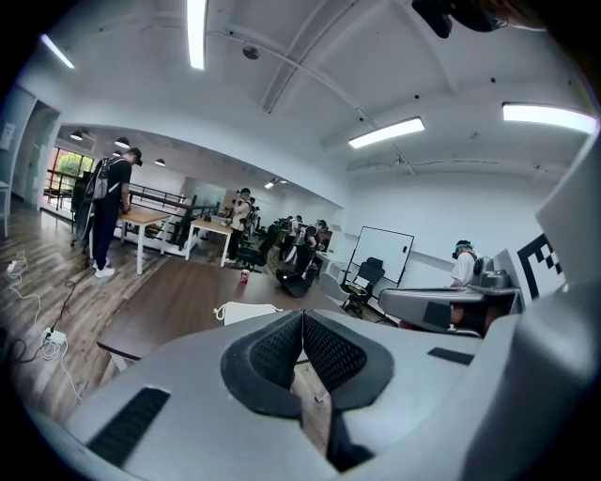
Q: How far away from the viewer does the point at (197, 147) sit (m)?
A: 1.98m
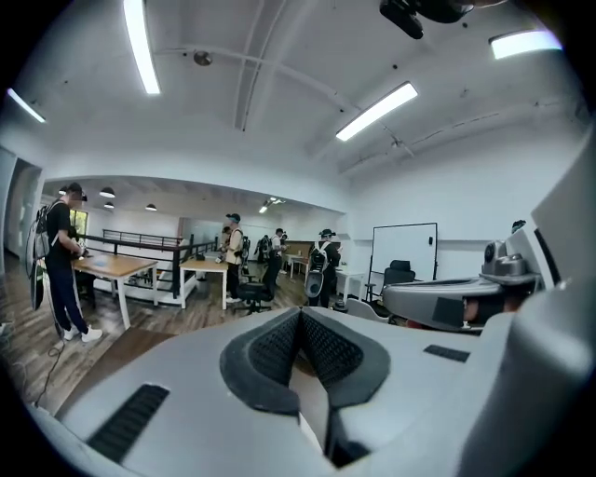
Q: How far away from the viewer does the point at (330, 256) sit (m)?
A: 2.39m
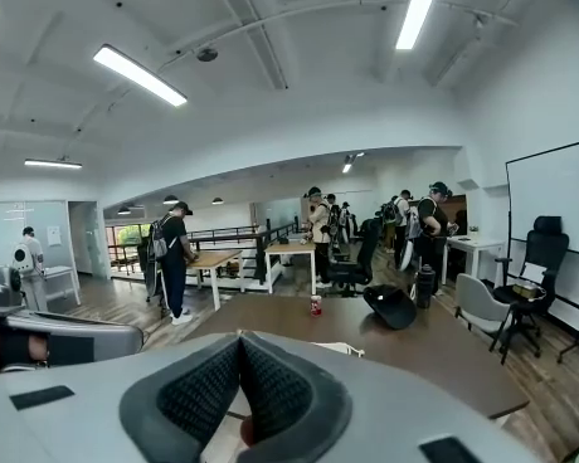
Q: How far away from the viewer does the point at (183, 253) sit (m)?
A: 2.04m
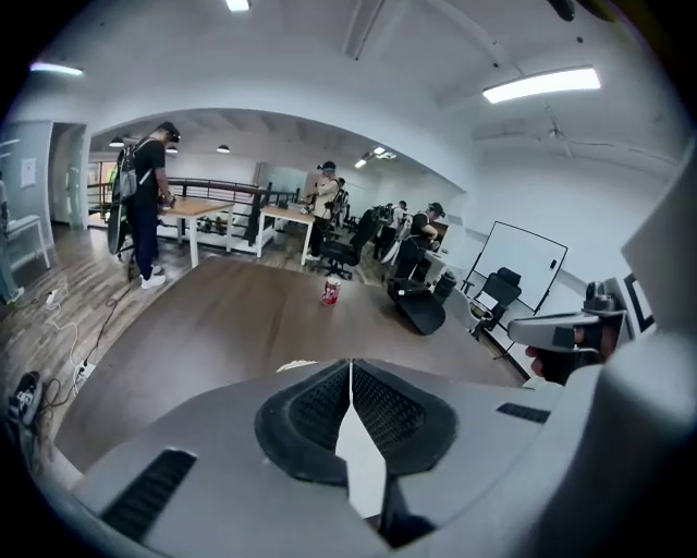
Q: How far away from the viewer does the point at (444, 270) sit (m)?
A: 2.46m
